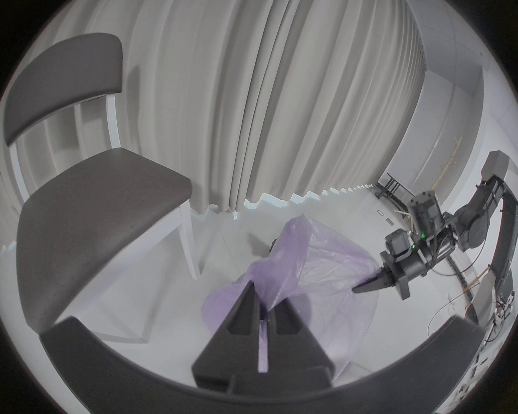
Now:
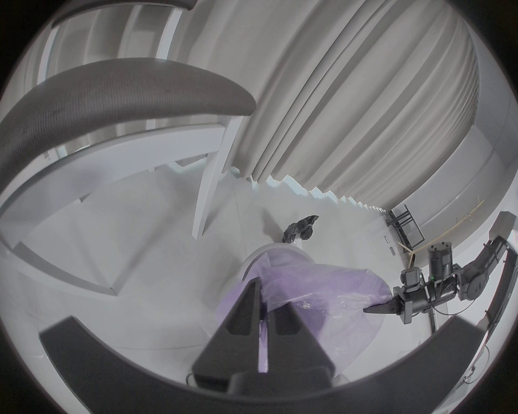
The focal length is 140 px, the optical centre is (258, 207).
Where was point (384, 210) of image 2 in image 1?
[370, 185]
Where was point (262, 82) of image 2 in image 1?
[205, 130]
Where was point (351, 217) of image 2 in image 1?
[337, 206]
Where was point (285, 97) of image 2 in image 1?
[230, 134]
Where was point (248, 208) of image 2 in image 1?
[235, 237]
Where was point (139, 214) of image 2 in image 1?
[145, 273]
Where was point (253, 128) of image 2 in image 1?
[215, 167]
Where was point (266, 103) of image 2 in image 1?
[218, 140]
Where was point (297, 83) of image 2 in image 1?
[236, 118]
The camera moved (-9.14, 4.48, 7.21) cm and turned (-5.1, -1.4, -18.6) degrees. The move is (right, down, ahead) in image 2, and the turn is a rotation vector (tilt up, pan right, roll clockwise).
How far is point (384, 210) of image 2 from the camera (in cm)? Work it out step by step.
Match in image 1: (370, 185)
Lens distortion: too large to triangulate
Estimated depth ≈ 205.8 cm
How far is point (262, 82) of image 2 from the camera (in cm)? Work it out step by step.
Match in image 1: (205, 130)
Lens distortion: too large to triangulate
Estimated depth ≈ 37.0 cm
